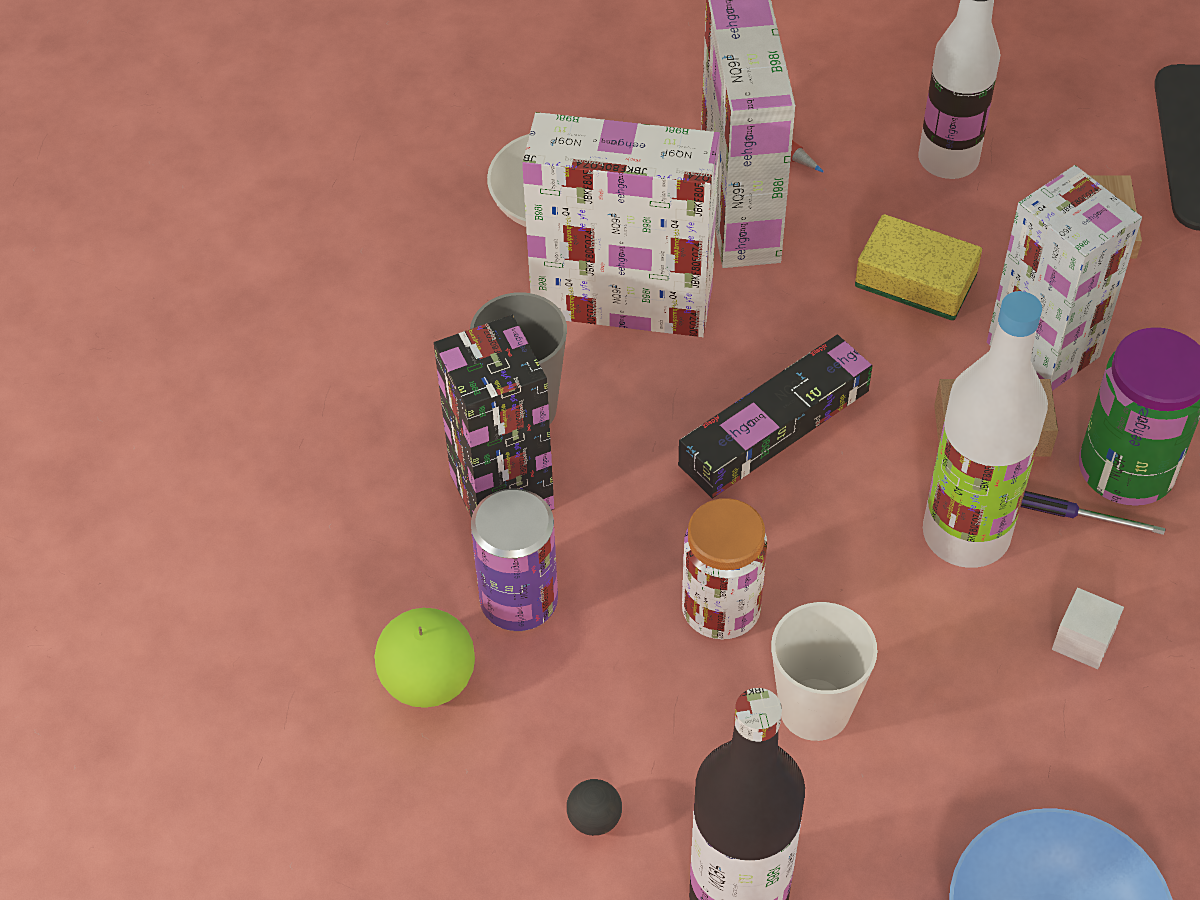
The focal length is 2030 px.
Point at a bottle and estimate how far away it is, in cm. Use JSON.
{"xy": [988, 443], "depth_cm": 157.7}
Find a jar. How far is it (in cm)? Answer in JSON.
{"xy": [723, 568], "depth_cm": 159.3}
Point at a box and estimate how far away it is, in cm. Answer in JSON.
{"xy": [622, 221], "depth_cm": 175.8}
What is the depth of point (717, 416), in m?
1.768
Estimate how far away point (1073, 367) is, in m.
1.824
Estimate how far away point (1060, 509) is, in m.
1.740
